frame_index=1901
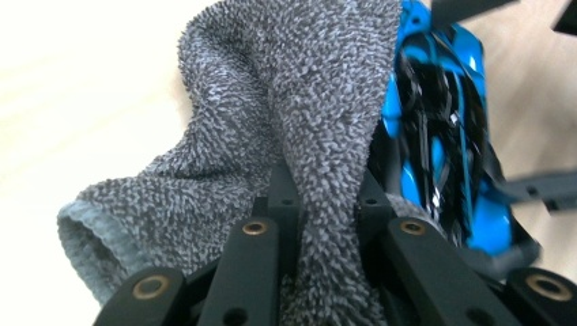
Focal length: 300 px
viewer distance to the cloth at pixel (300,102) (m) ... 0.081
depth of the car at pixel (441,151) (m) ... 0.118
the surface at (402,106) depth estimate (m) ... 0.125
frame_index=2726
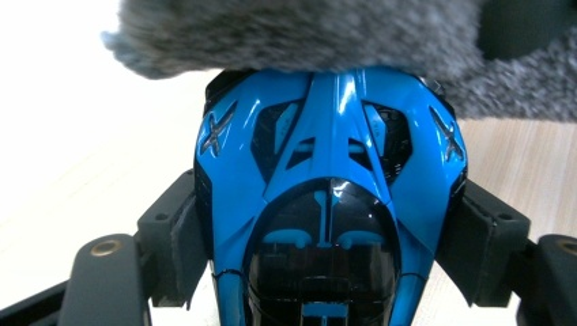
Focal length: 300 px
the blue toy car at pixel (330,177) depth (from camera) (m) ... 0.064
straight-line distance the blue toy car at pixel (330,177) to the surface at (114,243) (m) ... 0.049
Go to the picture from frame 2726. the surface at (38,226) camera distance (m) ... 0.155
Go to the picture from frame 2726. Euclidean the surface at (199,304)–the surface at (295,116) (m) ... 0.125
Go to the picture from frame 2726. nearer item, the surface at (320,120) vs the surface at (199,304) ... surface at (320,120)
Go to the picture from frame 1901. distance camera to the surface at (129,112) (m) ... 0.120
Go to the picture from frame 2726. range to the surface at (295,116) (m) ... 0.065
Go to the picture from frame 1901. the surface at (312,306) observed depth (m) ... 0.066
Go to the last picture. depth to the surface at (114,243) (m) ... 0.064
